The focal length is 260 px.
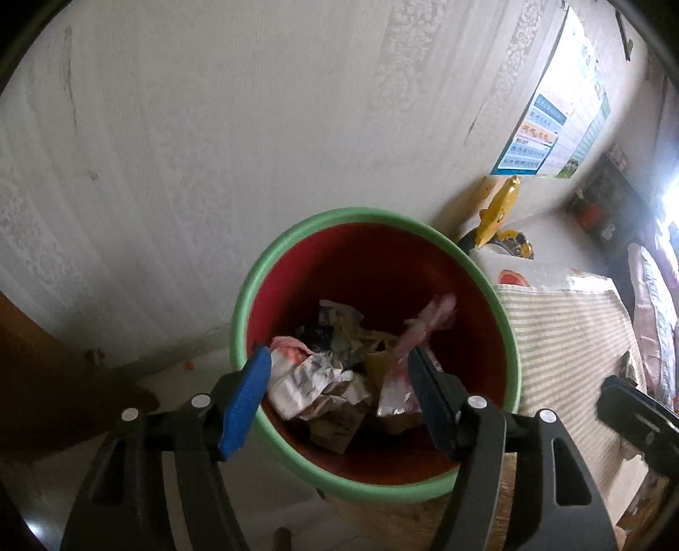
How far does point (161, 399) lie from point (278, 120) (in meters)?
0.658

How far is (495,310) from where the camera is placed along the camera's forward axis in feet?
0.714

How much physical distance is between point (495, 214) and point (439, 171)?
0.242 meters

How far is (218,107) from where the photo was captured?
198 mm

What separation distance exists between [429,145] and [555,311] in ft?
1.107

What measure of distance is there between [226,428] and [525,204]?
50.85 inches

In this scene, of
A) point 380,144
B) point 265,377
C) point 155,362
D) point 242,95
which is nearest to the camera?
point 265,377

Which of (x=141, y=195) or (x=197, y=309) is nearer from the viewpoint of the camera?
(x=141, y=195)

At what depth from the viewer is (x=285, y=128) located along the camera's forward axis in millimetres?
260

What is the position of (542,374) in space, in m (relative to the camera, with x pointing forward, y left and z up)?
(0.211, -0.223, -0.099)

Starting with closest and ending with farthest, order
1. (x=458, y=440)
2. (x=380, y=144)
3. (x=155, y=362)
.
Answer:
(x=458, y=440), (x=380, y=144), (x=155, y=362)

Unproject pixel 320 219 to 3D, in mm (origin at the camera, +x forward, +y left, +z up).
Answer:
(220, 17, 57)

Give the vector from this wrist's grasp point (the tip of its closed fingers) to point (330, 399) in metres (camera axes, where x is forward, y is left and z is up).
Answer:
(0.067, 0.008, -0.058)

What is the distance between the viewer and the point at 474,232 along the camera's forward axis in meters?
0.695

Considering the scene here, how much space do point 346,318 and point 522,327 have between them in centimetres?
21.6

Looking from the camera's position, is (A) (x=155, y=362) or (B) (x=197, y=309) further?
(A) (x=155, y=362)

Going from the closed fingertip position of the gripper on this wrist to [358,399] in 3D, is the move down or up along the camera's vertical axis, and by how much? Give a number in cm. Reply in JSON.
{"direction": "down", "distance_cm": 6.4}

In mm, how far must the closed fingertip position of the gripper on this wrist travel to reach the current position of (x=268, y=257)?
101

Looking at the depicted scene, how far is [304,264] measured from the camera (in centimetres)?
24.6

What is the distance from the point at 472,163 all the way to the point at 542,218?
1361mm

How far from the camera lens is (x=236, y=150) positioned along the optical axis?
0.829 ft

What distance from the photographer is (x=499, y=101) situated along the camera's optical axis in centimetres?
34.5

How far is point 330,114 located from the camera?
26.8cm

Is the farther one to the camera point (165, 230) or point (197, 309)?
point (197, 309)

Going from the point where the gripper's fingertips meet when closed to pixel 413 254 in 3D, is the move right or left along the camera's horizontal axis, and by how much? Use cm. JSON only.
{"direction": "right", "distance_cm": 7.6}

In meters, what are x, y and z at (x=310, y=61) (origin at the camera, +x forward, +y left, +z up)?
(0.197, 0.031, 0.234)

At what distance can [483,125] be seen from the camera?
39.4cm
